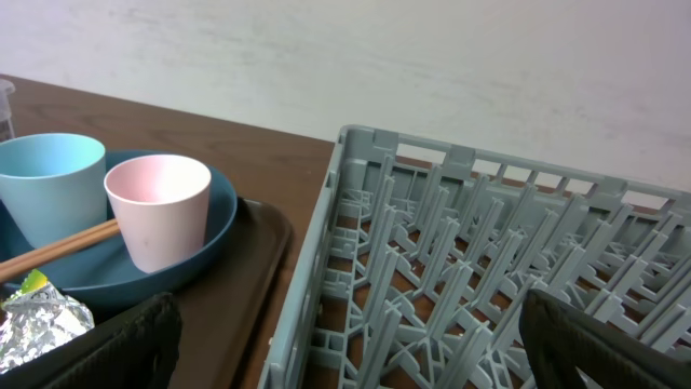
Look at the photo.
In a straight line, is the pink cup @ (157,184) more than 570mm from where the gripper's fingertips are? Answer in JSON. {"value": false}
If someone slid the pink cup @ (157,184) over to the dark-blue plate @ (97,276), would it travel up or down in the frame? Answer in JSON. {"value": "down"}
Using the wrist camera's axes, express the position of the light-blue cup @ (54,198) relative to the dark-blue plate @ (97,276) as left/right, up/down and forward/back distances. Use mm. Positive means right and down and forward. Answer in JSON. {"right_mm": -13, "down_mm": -64, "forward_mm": -26}
